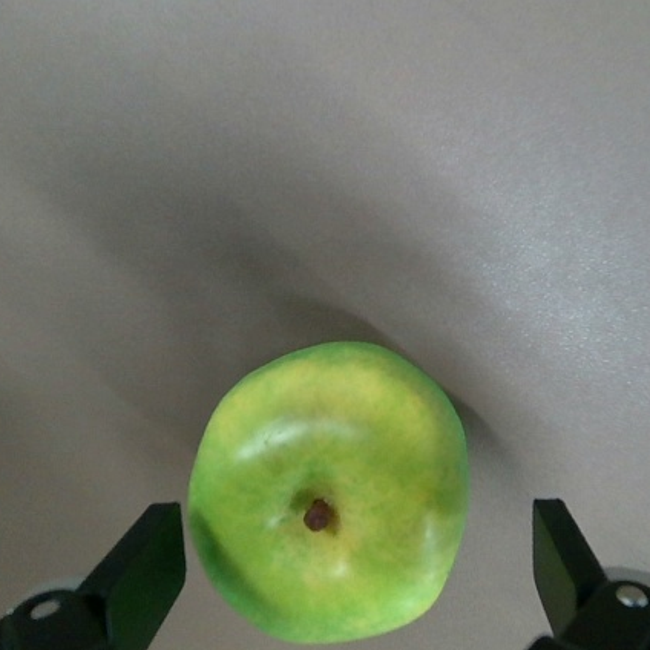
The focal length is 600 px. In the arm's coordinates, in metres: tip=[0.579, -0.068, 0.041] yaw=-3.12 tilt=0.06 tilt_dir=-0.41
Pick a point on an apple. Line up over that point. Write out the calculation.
Apple: pixel (328, 489)
Spot straight below the gripper: (358, 511)
Gap right in the image ≈ -0.005 m
Gap up in the image ≈ 0.014 m
Image right, in the arm's axes = (cos(yaw), sin(yaw)) = (cos(-3.12), sin(-3.12)) = (-1.000, -0.022)
Image up, in the arm's axes = (-sin(yaw), cos(yaw)) = (0.022, -1.000)
Move = gap right * image right + gap up * image up = -0.005 * (-1.000, -0.022) + 0.014 * (0.022, -1.000) = (0.005, -0.014) m
Target = tip + move = (0.579, -0.068) + (0.005, -0.014) = (0.584, -0.082) m
Length of the move = sqrt(0.005^2 + (-0.014)^2) = 0.015 m
Already lined up (within 0.02 m)? 0.015 < 0.02, so yes
